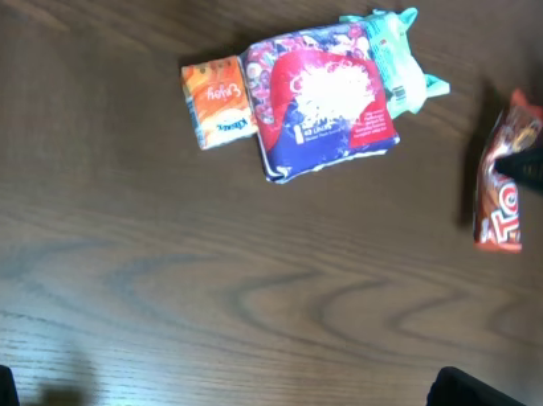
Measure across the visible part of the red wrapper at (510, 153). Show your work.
Real size ≈ 18.5 cm
Edges: (492, 250), (522, 93)
Size in the image = √((522 - 492)² + (250 - 93)²) = 160 px
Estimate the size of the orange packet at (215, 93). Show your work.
Real size ≈ 7.3 cm
Edges: (208, 62), (228, 141)
Size in the image = √((228 - 208)² + (141 - 62)²) = 81 px
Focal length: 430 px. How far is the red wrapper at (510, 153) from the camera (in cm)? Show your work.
Depth = focal length · real size / size in the image = 430 · 18.5 / 160 = 49.7 cm
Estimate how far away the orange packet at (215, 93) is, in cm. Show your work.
Depth = focal length · real size / size in the image = 430 · 7.3 / 81 = 38.8 cm
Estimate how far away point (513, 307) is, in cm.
52.3
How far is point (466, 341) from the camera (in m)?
0.51
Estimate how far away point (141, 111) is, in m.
0.40
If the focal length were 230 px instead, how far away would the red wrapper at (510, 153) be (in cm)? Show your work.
Depth = focal length · real size / size in the image = 230 · 18.5 / 160 = 26.6 cm
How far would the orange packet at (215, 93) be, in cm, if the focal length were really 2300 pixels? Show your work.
Depth = focal length · real size / size in the image = 2300 · 7.3 / 81 = 207.3 cm
